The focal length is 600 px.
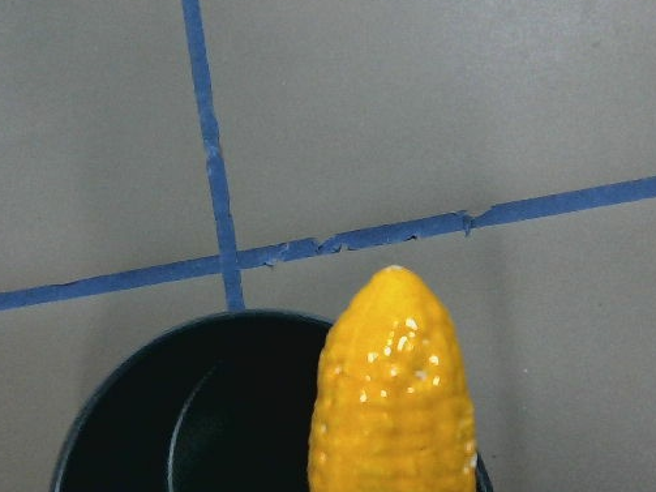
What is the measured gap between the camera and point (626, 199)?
0.962 feet

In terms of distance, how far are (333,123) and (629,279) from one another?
0.555 ft

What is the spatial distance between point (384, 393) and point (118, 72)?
0.864 feet

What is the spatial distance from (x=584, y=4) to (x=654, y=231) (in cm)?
12.0

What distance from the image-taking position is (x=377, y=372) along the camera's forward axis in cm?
18.1

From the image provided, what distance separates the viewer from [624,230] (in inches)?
11.51

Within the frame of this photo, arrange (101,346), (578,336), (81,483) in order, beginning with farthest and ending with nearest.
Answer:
1. (101,346)
2. (578,336)
3. (81,483)

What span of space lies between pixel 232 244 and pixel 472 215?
129mm

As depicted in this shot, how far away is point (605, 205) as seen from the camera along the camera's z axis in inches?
11.61

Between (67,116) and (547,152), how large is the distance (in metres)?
0.269

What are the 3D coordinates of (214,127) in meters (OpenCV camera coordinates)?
(-0.063, -0.066, 0.337)

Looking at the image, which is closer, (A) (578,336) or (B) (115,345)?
(A) (578,336)

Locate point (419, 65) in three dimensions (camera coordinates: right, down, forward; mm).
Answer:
(48, -95, 318)

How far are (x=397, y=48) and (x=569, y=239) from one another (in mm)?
133

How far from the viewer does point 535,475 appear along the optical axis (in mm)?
292

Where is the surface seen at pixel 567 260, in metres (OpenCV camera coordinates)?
(0.119, 0.007, 0.296)

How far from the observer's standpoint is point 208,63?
13.43 inches

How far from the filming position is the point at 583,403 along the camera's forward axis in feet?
0.951

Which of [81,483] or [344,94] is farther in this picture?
[344,94]

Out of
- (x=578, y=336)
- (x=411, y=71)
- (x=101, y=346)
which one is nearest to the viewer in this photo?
(x=578, y=336)

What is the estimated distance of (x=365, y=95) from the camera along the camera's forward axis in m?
0.322

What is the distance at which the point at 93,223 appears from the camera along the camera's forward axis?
1.136ft
